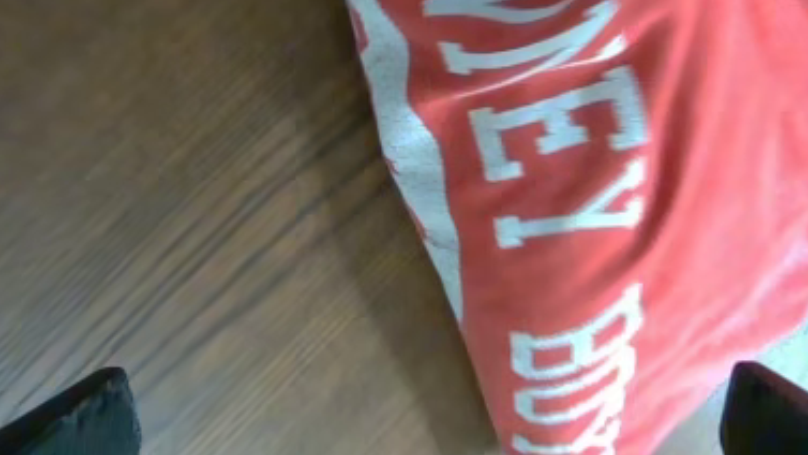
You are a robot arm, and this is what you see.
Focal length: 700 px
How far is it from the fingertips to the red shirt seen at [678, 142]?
4.8 inches away.

